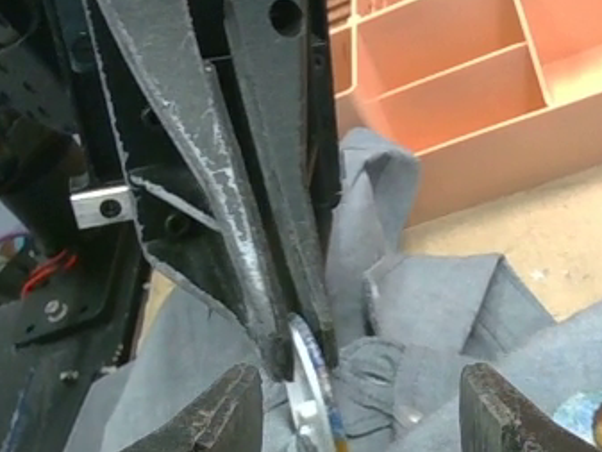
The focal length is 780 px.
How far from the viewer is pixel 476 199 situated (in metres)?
0.40

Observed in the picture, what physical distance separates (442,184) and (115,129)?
0.716ft

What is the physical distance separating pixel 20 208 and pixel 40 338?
0.280 feet

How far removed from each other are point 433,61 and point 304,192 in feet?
0.83

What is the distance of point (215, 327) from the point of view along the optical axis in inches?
13.85

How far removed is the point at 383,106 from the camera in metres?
0.39

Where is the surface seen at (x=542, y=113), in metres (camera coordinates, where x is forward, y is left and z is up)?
(0.360, -0.113, 0.052)

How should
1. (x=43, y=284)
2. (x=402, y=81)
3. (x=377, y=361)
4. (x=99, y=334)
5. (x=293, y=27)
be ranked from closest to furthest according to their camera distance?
(x=293, y=27)
(x=377, y=361)
(x=402, y=81)
(x=99, y=334)
(x=43, y=284)

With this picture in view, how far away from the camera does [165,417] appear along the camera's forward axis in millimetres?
335

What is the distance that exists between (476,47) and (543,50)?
0.118ft

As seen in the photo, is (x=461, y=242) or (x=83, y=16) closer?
(x=83, y=16)

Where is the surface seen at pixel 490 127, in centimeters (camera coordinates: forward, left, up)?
(36.9, -9.1, 4.6)

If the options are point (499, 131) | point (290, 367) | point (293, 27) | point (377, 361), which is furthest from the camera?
point (499, 131)

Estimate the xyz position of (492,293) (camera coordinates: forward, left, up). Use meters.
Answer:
(0.315, -0.079, -0.028)

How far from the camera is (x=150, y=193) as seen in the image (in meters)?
0.21

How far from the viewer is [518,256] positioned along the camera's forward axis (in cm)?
36.2

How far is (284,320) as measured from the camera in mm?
161

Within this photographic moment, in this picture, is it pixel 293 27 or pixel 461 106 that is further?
pixel 461 106

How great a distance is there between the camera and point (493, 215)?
0.39 meters

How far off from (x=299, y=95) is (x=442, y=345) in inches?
5.93

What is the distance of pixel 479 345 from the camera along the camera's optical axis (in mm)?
301

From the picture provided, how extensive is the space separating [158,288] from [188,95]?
0.32 m

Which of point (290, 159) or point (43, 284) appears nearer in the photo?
point (290, 159)
